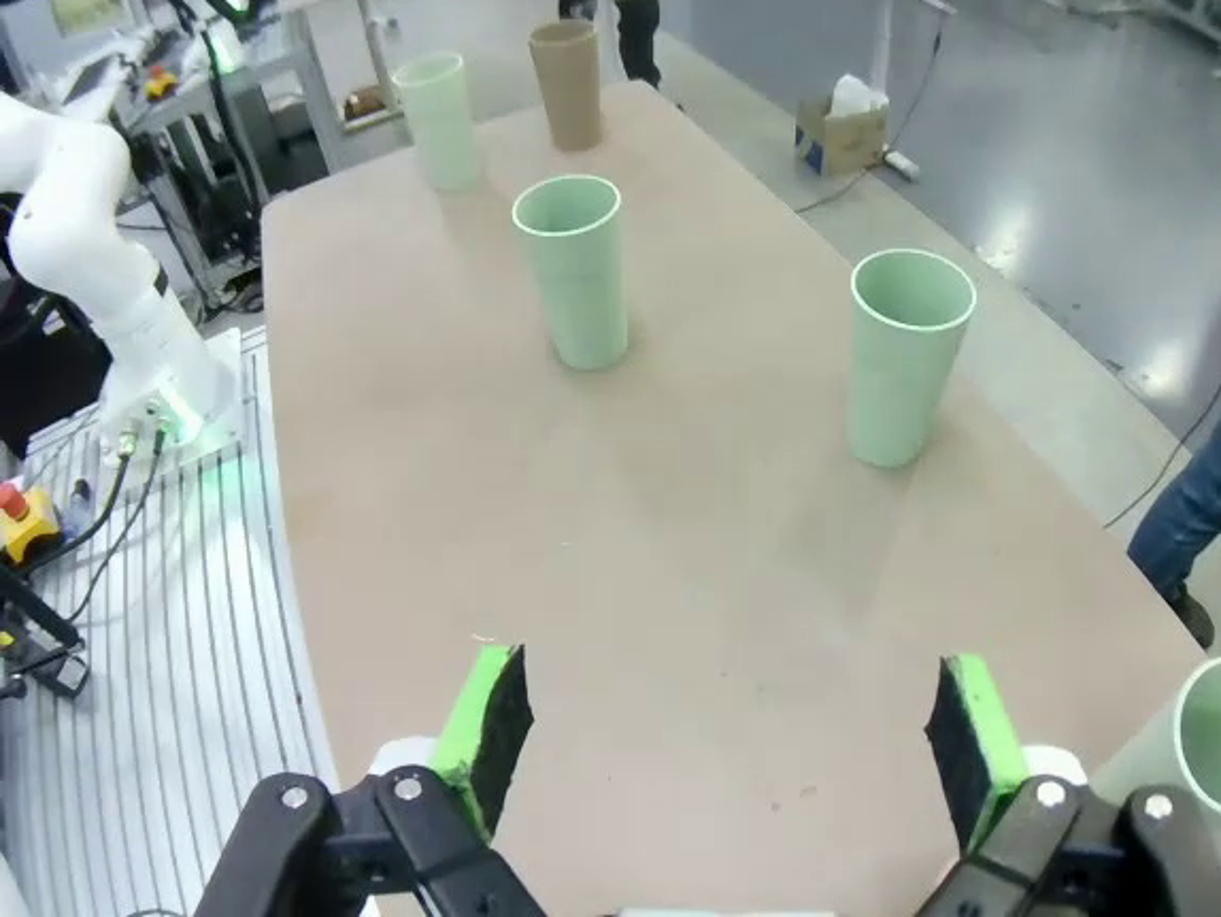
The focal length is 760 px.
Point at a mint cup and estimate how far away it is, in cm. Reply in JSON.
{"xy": [915, 298], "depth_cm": 54.6}
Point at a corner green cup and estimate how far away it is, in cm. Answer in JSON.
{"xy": [569, 237], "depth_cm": 56.9}
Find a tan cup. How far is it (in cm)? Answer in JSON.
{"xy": [564, 54], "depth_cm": 84.9}
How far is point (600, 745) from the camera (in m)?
0.473
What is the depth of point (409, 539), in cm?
58.8
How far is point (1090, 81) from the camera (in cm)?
304.0
